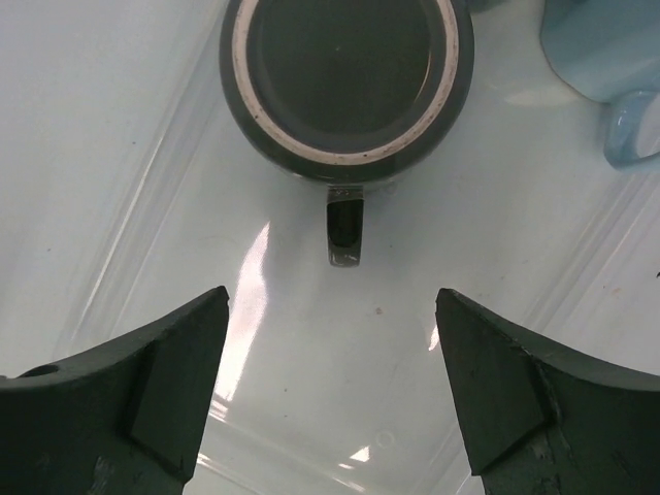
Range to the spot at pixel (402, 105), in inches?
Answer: Close to 5.2 in.
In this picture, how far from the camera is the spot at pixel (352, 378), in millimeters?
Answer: That's 242 mm.
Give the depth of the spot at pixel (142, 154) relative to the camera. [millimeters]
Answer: It's 226 mm away.
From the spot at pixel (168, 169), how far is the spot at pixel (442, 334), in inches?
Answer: Around 6.9 in.
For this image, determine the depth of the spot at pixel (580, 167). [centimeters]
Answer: The camera is 21.6 cm from the spot at pixel (580, 167).
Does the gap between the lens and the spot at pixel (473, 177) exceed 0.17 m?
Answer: yes
